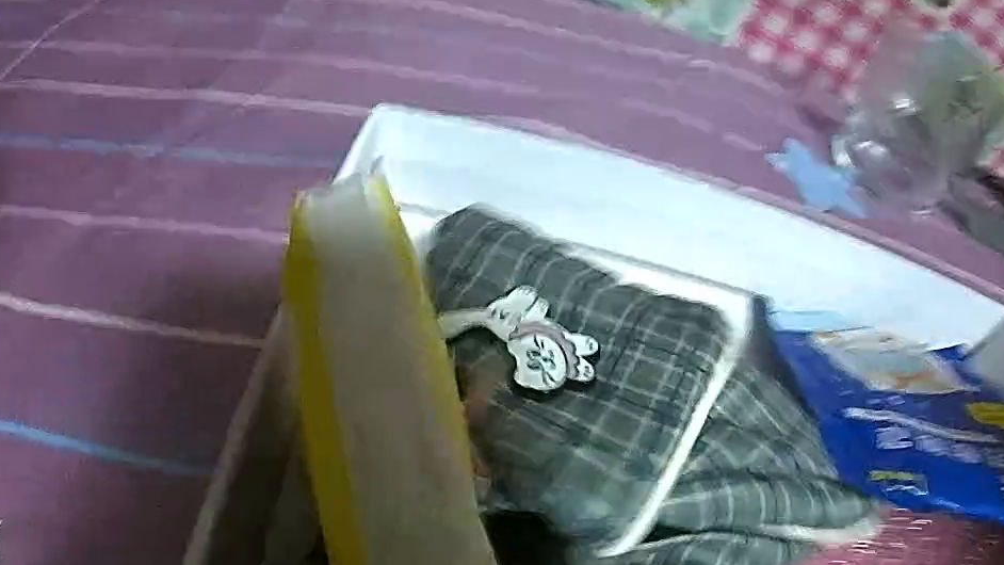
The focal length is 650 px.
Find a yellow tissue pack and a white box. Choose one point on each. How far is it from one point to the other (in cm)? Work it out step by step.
Yellow tissue pack: at (419, 509), depth ≈ 8.3 cm
White box: at (588, 179), depth ≈ 19.1 cm
Offset across the image ≈ 9.1 cm
Depth offset = 19.1 - 8.3 = 10.8 cm
Straight-line distance = sqrt(offset across the image^2 + depth offset^2) = sqrt(9.1^2 + 10.8^2) = 14.1 cm
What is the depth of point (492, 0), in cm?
34.9
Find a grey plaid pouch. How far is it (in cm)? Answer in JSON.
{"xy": [632, 402], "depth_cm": 12.3}
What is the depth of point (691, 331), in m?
0.134
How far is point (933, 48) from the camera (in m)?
0.225
